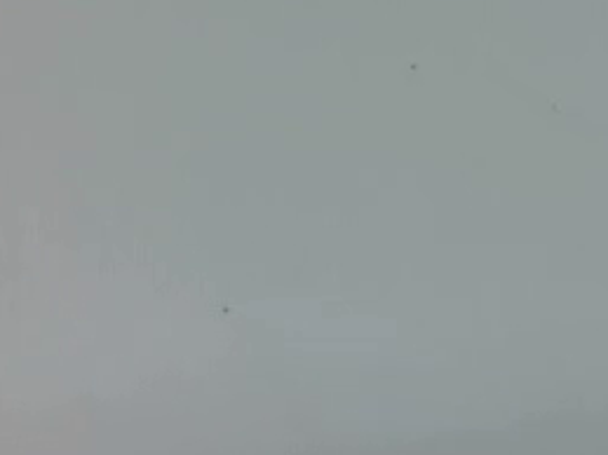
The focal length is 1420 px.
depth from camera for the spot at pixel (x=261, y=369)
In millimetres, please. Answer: 345 millimetres
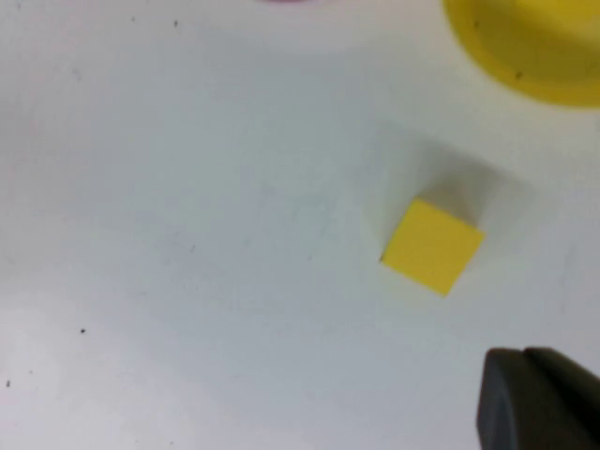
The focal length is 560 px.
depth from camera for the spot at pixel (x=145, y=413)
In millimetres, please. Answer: 332 millimetres
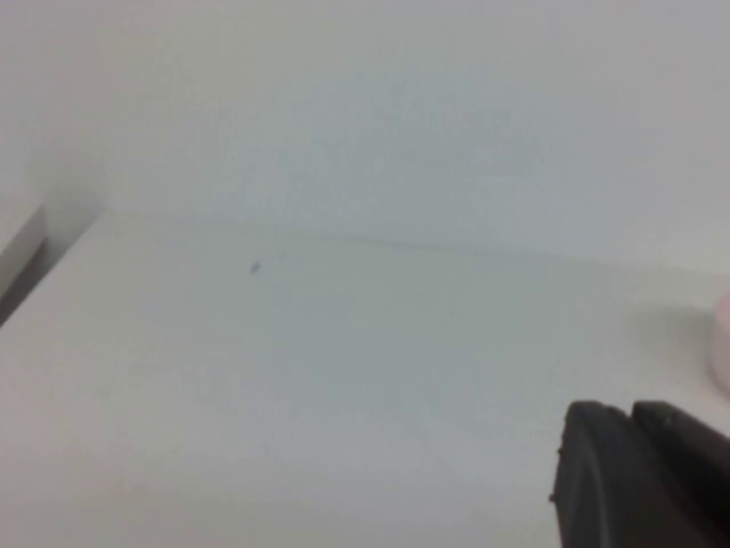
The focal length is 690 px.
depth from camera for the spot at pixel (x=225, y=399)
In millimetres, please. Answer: 401 millimetres
